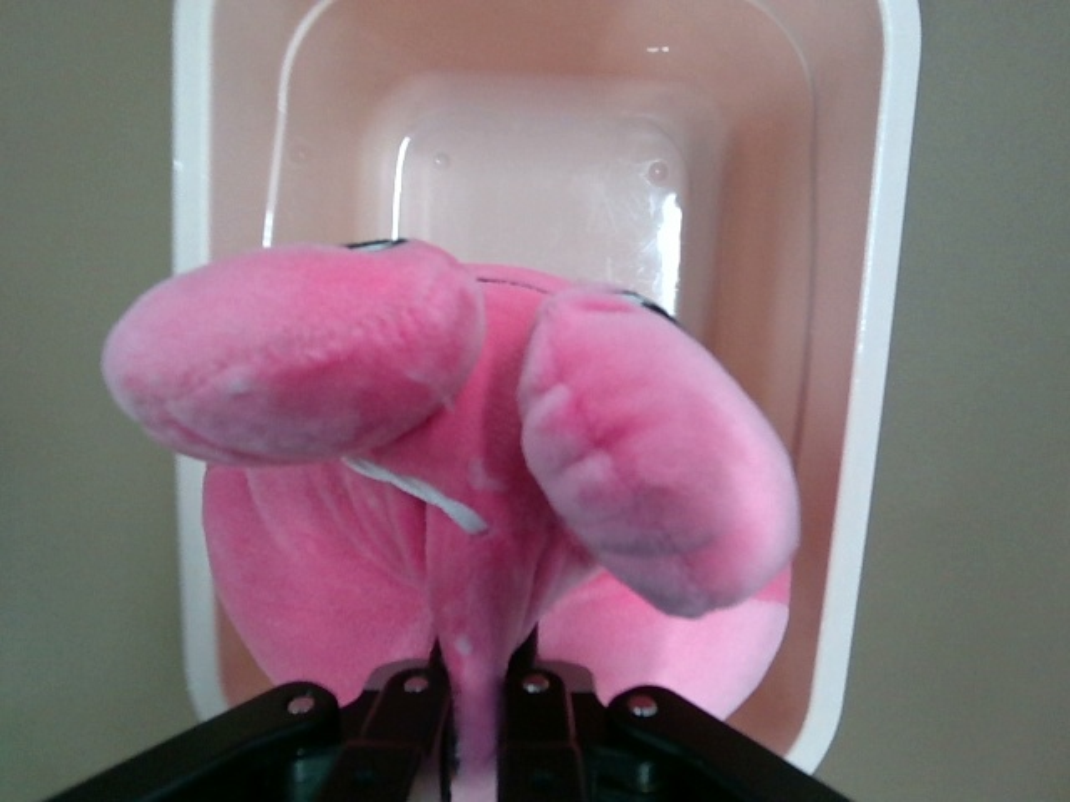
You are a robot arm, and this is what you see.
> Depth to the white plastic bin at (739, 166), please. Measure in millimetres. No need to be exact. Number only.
323
